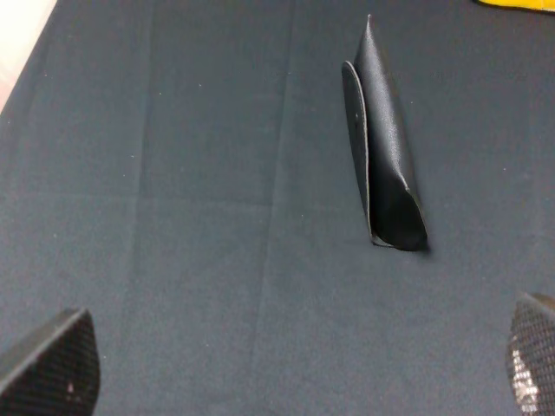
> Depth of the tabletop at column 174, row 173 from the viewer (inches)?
About 16.2 inches
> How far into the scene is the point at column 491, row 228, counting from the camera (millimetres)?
About 398 millimetres
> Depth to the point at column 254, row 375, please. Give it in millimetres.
About 338 millimetres
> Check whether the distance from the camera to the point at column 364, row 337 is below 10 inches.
No
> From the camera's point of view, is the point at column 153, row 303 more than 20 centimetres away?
Yes
